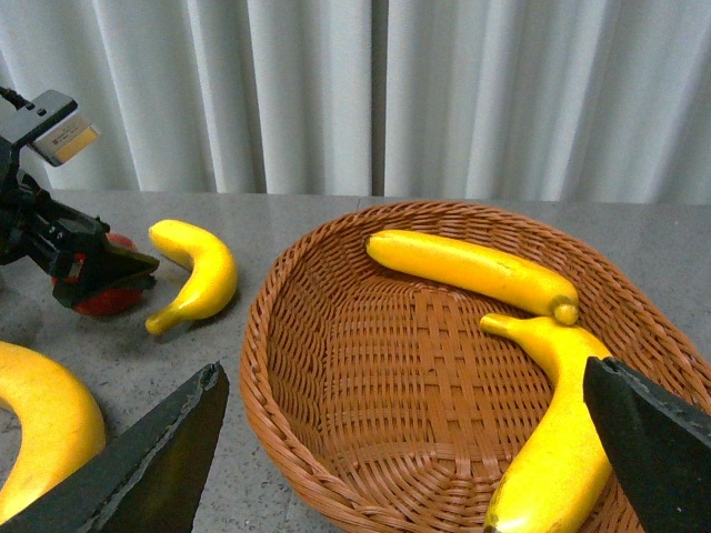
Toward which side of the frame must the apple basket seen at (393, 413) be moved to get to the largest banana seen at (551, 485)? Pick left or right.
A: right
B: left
A

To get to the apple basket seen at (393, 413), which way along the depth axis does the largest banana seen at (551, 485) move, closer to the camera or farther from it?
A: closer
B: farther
B

